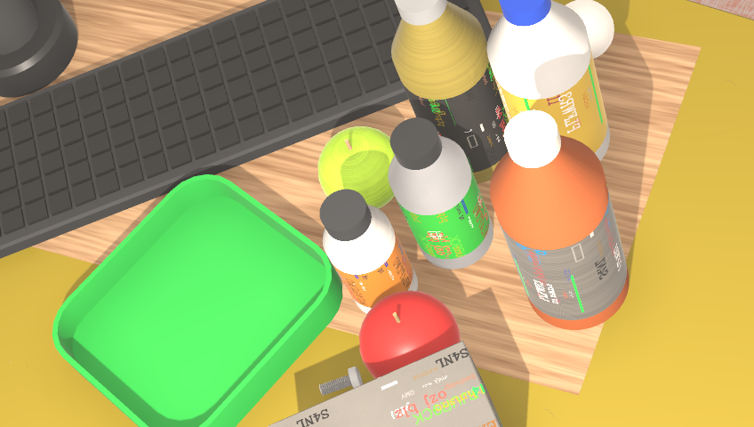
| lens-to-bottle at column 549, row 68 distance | 36.5in |
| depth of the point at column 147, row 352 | 41.1in |
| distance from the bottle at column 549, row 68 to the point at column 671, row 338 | 7.4in |
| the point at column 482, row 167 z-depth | 40.6in |
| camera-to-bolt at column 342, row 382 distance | 38.8in |
